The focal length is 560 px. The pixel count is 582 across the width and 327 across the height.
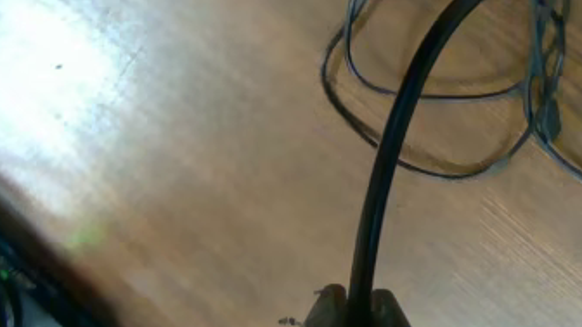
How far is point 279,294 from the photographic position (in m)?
0.38

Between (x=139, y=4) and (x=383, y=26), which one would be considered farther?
(x=139, y=4)

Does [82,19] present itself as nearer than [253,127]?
No

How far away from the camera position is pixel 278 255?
14.66 inches

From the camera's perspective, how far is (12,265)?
1.446 ft

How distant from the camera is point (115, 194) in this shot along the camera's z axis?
413mm

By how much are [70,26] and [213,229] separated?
0.552ft

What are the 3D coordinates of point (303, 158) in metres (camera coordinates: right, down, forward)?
(0.009, -0.004, 0.348)

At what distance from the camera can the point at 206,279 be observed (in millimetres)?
400

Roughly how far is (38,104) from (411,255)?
0.28 metres

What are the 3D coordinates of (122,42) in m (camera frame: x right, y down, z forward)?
(-0.110, -0.080, 0.380)

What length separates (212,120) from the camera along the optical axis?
0.37 m

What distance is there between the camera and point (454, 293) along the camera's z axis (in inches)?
13.01

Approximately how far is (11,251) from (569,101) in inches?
15.94

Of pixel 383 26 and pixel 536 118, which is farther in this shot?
pixel 383 26

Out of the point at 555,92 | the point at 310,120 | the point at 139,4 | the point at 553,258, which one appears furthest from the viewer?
the point at 139,4

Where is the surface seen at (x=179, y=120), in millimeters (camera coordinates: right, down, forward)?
(-71, -29, 377)

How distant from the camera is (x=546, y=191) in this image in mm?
295

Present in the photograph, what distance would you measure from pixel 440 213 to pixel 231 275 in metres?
0.15

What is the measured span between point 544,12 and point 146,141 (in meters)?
0.26

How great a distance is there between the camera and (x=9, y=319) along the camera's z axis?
0.43m

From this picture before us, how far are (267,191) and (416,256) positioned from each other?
0.10m

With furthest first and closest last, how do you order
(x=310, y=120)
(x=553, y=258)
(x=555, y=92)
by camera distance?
(x=310, y=120) > (x=553, y=258) > (x=555, y=92)
